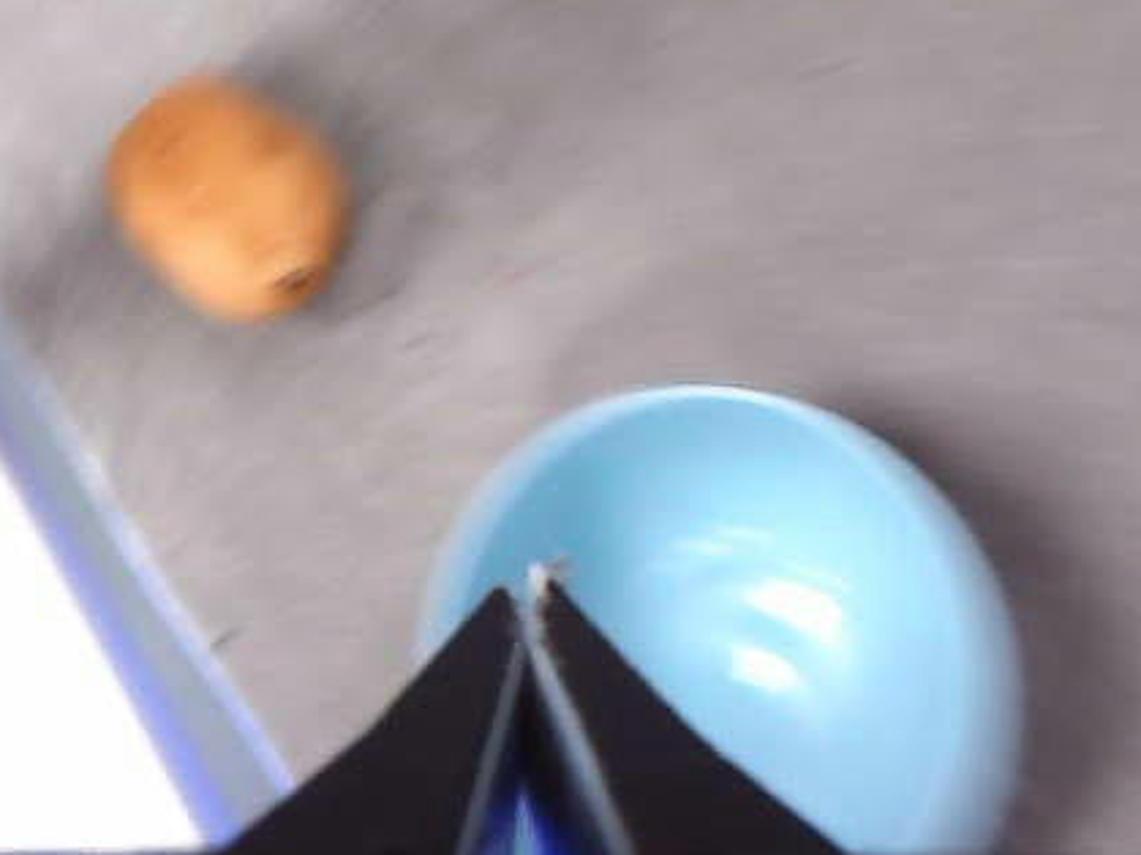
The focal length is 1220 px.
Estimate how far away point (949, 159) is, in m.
0.340
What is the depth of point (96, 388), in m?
0.425
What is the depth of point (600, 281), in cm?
36.7
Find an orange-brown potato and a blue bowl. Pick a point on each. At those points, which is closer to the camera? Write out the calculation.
Orange-brown potato: pixel (227, 191), depth ≈ 36.7 cm
Blue bowl: pixel (791, 584), depth ≈ 31.3 cm
Comparison: 31.3 < 36.7
Closer to the camera: blue bowl
